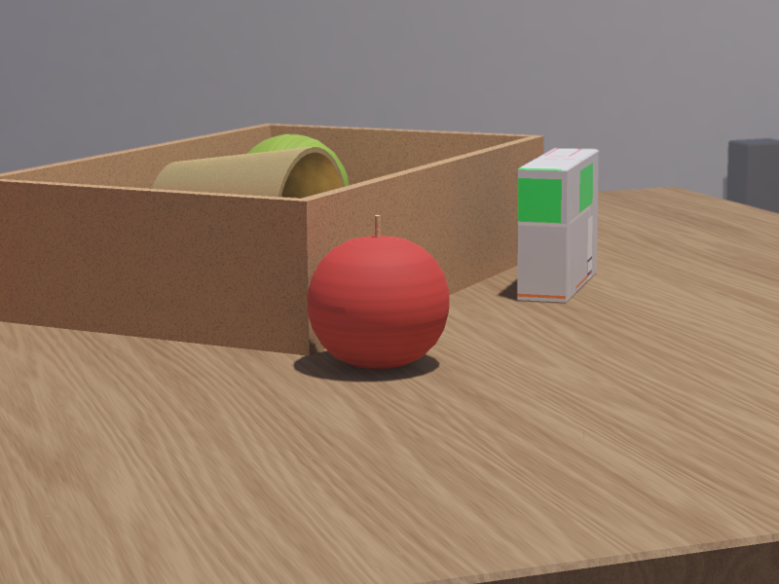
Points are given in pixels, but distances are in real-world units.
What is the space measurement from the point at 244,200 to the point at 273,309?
0.054 m

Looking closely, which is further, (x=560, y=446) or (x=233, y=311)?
(x=233, y=311)

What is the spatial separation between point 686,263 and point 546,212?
0.157m

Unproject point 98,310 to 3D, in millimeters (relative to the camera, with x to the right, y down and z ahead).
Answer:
(-148, 10, 885)

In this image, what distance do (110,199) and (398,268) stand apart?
17.3 cm

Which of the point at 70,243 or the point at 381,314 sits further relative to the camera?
the point at 70,243

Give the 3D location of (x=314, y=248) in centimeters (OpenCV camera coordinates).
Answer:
(-3.6, -2.1, 82.9)

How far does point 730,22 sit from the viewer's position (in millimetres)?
3911

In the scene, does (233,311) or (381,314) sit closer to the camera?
(381,314)

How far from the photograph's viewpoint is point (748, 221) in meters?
1.215

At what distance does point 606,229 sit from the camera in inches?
46.79

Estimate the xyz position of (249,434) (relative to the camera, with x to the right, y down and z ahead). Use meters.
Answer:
(-0.056, 0.058, 0.701)

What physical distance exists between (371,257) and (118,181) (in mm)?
279

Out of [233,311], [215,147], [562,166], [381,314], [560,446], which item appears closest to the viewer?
[560,446]

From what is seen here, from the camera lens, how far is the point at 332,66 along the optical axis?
14.762 feet

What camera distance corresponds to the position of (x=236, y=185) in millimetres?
938

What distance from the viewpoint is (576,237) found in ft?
3.176

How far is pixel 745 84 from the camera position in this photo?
391.8cm

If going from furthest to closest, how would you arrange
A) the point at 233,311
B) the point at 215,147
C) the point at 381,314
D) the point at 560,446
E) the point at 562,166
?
the point at 215,147 > the point at 562,166 > the point at 233,311 > the point at 381,314 > the point at 560,446

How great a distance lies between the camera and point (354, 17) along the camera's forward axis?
443.7 cm

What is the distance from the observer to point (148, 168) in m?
1.038

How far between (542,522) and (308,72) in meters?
4.013

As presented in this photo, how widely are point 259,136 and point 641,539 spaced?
2.057 feet
